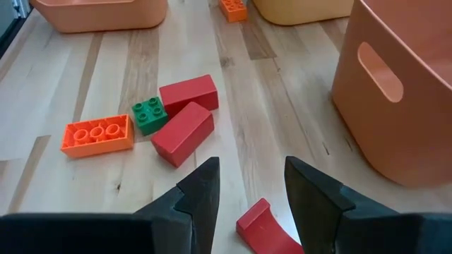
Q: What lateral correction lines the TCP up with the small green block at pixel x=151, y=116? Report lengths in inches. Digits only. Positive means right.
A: -3.7
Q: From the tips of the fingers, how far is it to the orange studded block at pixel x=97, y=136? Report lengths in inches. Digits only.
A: 7.3
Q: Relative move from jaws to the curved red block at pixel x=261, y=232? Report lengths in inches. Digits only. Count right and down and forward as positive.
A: [0.7, 3.5, 1.9]
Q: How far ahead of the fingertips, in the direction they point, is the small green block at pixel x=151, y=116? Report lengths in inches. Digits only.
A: 5.5
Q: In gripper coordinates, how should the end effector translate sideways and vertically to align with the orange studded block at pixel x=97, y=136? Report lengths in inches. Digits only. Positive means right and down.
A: [-5.6, 1.2]
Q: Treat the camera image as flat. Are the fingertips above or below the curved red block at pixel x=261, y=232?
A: above
